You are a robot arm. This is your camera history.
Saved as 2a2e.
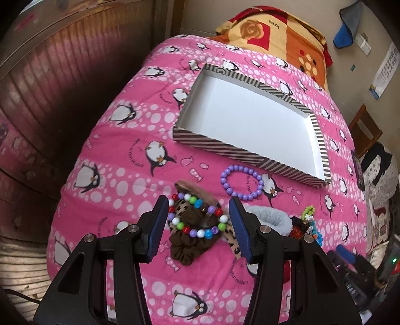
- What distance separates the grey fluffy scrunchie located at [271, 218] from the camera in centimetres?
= 18
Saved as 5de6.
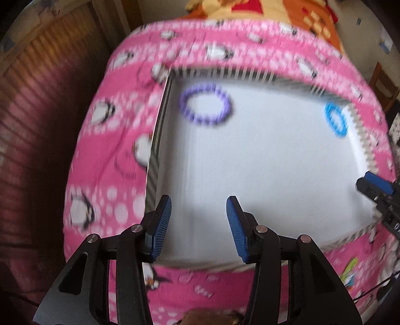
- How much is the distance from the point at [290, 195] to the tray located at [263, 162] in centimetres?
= 5
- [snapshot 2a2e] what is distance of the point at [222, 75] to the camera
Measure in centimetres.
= 33
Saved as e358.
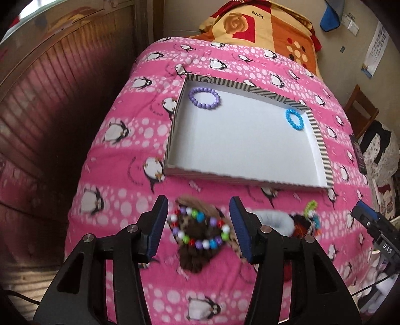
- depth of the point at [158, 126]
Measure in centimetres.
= 27
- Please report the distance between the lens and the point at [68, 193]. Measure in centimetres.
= 29
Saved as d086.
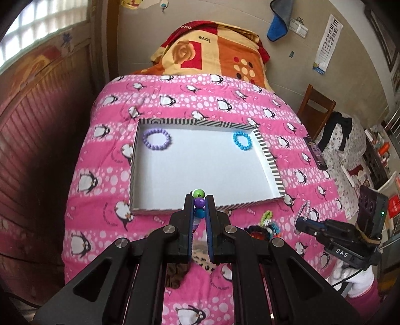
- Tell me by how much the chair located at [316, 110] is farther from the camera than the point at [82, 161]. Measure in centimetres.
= 63
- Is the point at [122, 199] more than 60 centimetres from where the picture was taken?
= no
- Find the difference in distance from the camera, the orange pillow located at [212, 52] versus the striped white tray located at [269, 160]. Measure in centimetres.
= 17
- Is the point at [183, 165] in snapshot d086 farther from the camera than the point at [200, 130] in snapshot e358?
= yes
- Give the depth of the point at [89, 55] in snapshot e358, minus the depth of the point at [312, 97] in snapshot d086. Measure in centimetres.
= -55
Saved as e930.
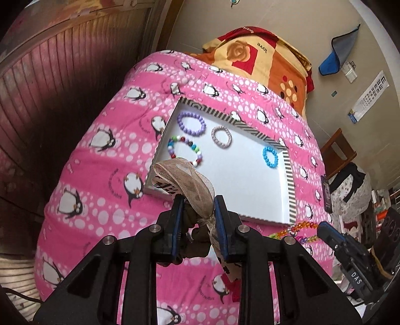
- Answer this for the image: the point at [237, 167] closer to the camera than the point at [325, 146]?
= yes
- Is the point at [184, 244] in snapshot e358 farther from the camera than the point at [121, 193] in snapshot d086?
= no
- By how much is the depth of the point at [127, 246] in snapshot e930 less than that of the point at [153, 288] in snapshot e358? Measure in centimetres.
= 9
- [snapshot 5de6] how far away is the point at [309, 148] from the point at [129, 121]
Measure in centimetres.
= 24
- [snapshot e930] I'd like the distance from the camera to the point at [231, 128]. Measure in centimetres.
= 38
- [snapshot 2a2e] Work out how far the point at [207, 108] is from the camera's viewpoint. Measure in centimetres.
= 29
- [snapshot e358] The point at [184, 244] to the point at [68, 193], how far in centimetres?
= 34
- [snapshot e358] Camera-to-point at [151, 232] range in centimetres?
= 7
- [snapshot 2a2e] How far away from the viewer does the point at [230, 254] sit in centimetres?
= 19
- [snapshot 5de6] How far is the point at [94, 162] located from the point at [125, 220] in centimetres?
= 9
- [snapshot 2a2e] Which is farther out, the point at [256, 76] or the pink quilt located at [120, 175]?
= point at [256, 76]
